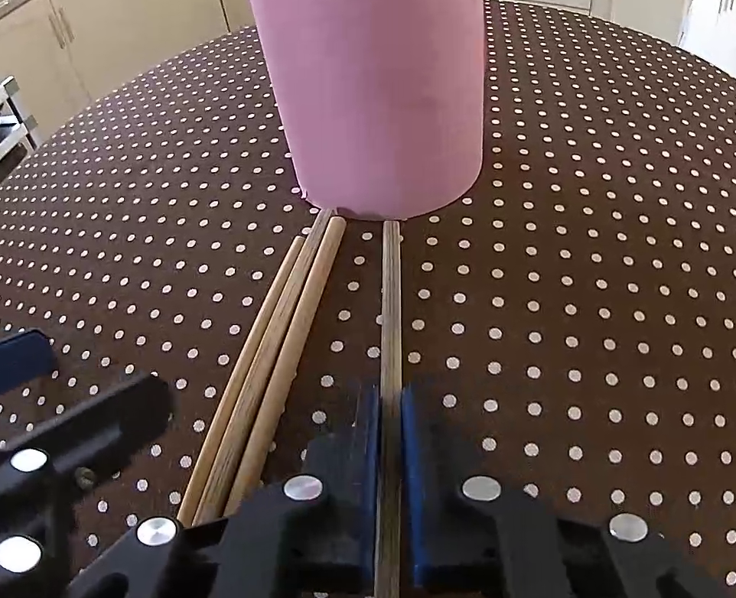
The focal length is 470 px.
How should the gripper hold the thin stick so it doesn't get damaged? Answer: Grip it gently but firmly and keep it straight, so that it doesn't snap or slip.
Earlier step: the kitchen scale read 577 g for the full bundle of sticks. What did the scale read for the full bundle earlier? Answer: 577 g
Which one is more distant from the lens: the point at 185,273 or the point at 0,157? Answer: the point at 0,157
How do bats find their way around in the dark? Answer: Many bats use echolocation, making high-pitched calls and listening for the echoes.
Given the point at 343,398 and the point at 172,70, return the one farther from the camera. Answer: the point at 172,70
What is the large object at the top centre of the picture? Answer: A pink cylindrical container
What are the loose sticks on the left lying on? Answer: They are lying on a brown cloth with pale polka dots.
Between the point at 559,377 and the point at 161,321, which is at greater depth? Answer: the point at 161,321
How far back from the lens is the pink cup at pixel 370,66? Answer: 12.6 cm
